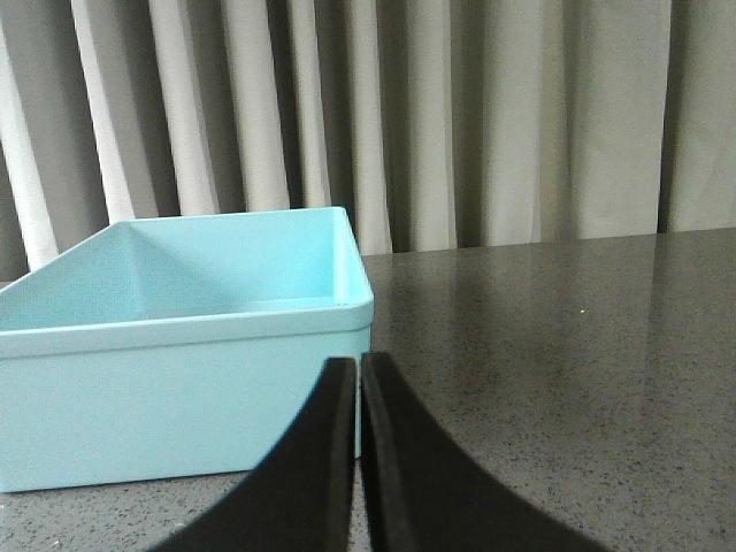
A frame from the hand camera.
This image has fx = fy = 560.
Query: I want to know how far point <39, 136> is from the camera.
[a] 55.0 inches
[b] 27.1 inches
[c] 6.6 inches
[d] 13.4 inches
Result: b
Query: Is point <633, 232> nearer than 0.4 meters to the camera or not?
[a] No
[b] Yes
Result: a
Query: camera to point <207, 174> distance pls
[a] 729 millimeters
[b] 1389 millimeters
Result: a
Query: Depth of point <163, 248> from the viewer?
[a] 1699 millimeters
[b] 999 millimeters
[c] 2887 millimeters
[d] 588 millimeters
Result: d
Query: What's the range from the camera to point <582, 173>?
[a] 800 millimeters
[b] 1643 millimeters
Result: a
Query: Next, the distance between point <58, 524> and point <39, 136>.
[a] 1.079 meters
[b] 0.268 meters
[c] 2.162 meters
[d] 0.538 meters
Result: d
